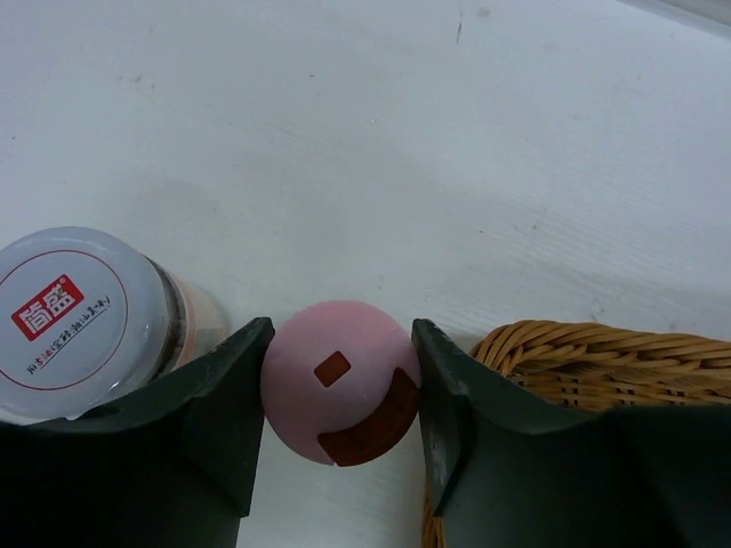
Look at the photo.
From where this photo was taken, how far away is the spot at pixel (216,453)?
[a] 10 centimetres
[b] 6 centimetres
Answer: [a]
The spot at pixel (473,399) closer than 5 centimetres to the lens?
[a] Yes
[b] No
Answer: [b]
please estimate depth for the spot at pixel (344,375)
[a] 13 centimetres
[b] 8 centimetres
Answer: [a]
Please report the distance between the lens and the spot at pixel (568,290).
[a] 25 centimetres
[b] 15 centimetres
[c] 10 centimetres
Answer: [a]
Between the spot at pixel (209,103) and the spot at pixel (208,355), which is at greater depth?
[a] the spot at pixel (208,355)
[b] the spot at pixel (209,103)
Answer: [b]
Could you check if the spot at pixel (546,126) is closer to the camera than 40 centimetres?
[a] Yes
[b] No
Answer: [a]
